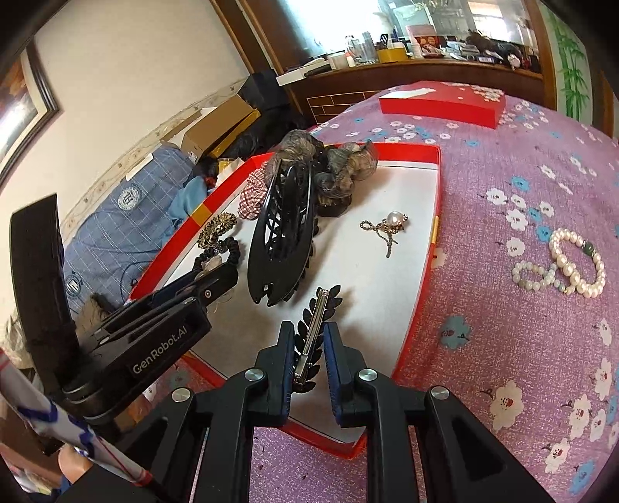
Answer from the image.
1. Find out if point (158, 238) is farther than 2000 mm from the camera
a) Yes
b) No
b
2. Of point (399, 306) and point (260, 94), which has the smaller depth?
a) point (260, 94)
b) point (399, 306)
b
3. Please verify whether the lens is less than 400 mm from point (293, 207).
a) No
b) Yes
b
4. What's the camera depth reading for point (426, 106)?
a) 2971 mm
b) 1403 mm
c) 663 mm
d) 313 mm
d
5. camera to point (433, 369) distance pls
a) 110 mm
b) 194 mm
a
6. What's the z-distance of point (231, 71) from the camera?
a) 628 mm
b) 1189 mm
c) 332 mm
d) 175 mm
b
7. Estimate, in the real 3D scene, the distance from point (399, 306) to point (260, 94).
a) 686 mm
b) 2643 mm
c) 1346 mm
c
